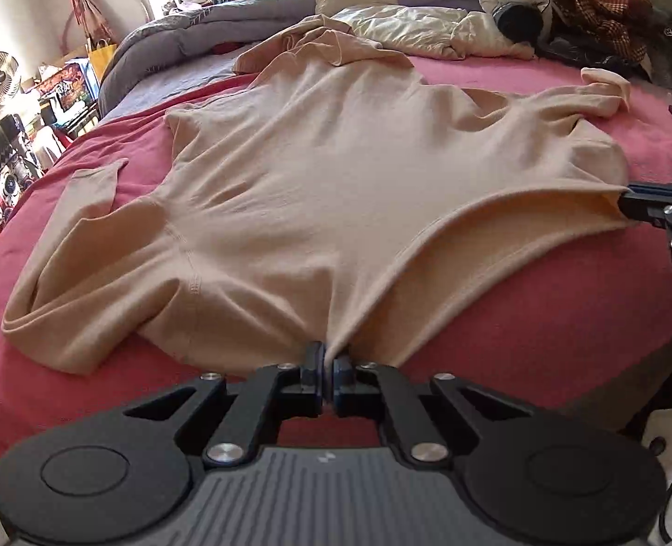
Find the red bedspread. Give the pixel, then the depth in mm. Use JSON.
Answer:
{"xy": [536, 302], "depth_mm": 159}

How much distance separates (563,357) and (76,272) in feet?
0.97

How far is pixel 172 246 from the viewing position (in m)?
0.20

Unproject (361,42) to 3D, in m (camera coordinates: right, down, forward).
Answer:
(0.037, -0.322, 0.406)

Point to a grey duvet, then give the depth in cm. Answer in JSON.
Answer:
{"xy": [198, 28], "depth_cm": 82.3}

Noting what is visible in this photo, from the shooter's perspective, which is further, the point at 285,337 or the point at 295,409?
the point at 285,337

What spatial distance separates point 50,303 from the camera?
6.99 inches

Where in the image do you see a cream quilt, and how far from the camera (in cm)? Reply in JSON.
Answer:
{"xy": [421, 28], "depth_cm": 57.3}

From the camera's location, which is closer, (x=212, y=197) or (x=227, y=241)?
(x=227, y=241)

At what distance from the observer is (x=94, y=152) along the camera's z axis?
431 mm

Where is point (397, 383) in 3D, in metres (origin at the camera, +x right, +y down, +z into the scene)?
(0.018, 0.032, 0.095)

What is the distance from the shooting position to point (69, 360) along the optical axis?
15.7cm

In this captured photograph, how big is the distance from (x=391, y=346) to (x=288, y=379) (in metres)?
0.06

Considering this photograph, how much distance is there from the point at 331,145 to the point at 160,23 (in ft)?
3.43

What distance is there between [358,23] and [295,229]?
741 millimetres

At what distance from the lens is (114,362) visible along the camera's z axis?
161mm

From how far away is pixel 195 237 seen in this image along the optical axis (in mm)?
210

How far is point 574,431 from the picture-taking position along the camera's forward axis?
0.189 feet

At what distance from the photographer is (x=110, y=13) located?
4.971 feet

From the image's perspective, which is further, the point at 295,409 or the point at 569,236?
the point at 569,236
